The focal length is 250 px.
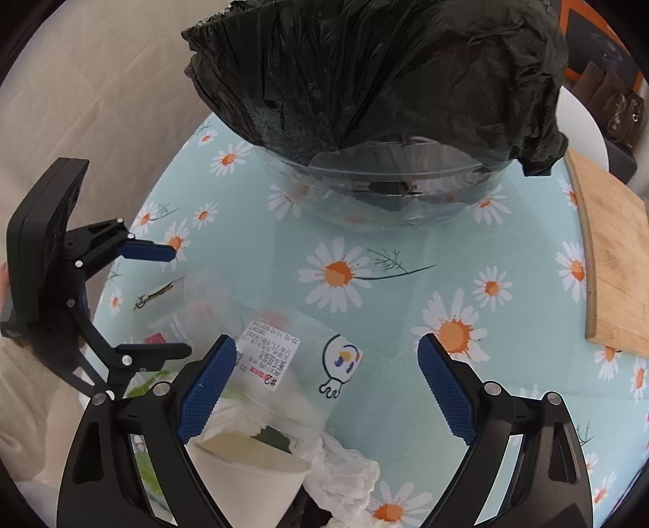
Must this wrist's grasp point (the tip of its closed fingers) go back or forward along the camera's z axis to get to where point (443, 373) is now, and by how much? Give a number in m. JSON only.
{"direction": "back", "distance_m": 0.045}

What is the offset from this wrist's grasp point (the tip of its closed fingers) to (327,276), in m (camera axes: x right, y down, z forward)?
(0.002, -0.031, 0.076)

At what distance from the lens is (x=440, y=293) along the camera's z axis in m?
0.180

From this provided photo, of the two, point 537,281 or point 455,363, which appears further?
point 537,281

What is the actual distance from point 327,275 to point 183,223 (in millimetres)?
199

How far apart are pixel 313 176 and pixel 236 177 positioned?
0.591ft

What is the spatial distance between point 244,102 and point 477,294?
0.204 m

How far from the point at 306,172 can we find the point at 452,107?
0.093m

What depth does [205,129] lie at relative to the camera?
1.165 ft

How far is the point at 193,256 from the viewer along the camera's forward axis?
24.7 cm

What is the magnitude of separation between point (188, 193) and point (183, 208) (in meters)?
0.028

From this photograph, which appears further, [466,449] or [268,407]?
[466,449]

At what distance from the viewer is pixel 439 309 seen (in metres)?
0.175

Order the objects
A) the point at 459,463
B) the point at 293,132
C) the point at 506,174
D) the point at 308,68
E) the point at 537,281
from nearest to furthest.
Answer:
1. the point at 308,68
2. the point at 293,132
3. the point at 459,463
4. the point at 537,281
5. the point at 506,174

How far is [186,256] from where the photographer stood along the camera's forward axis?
0.250 m

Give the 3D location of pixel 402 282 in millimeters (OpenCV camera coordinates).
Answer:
(62, 10, 190)

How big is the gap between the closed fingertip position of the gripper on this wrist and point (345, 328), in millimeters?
60

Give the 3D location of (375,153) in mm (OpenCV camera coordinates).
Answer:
(24, -53, 104)

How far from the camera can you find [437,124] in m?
0.073

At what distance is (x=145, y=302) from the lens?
0.512 ft

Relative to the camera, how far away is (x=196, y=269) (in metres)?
0.240

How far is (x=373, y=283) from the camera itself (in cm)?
19.5

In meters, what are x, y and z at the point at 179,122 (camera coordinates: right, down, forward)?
(-0.384, -0.395, 0.501)

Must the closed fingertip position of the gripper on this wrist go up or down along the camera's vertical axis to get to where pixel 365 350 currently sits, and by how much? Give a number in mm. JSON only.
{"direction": "down", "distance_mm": 23}

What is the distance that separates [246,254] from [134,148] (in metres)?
0.494

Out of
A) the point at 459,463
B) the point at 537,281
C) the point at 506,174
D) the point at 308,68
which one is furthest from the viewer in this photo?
the point at 506,174

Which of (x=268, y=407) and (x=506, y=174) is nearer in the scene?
(x=268, y=407)
